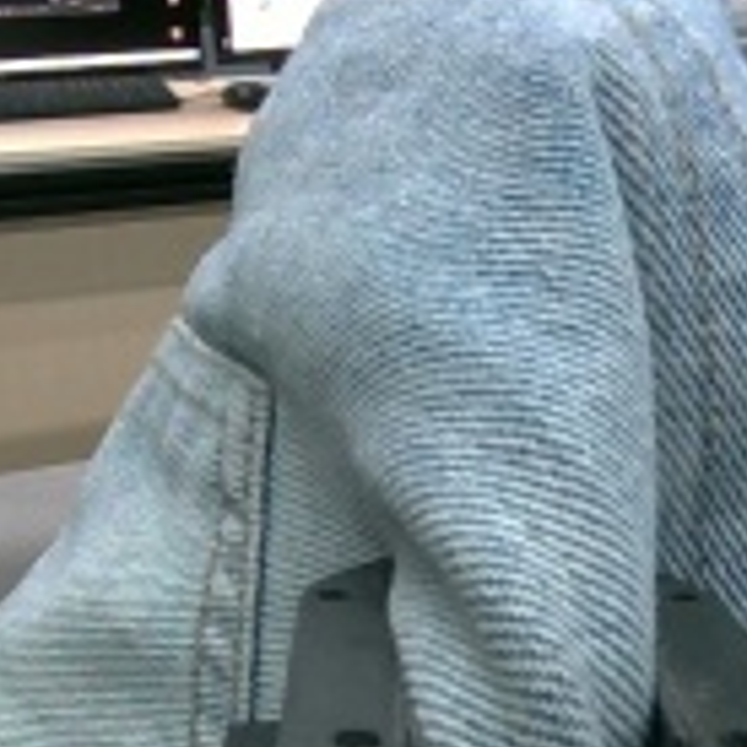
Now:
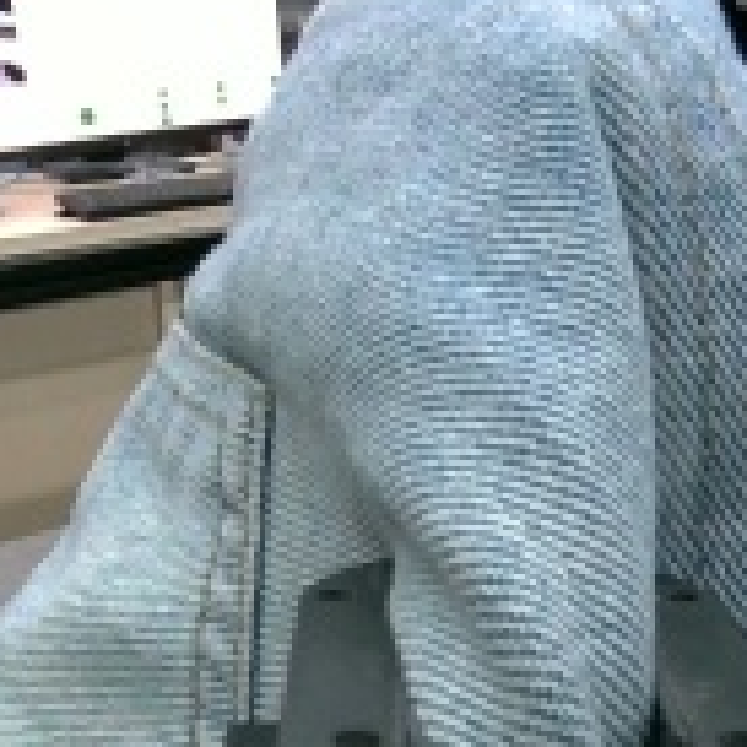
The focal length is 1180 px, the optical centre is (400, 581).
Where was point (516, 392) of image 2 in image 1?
moved
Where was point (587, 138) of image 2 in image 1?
moved
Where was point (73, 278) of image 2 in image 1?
hidden
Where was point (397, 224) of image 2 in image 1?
moved
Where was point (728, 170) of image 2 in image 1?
moved
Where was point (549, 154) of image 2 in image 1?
moved
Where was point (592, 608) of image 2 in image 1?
moved
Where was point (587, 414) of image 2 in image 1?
moved
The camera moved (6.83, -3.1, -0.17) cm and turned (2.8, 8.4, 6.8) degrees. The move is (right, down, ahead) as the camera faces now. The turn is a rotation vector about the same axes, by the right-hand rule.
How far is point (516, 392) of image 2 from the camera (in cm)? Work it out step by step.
Same point in image 1: it moved, so can't triangulate
Depth ~ 9.0 cm
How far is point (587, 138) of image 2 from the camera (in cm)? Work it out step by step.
Same point in image 1: it moved, so can't triangulate
Depth ~ 9.7 cm
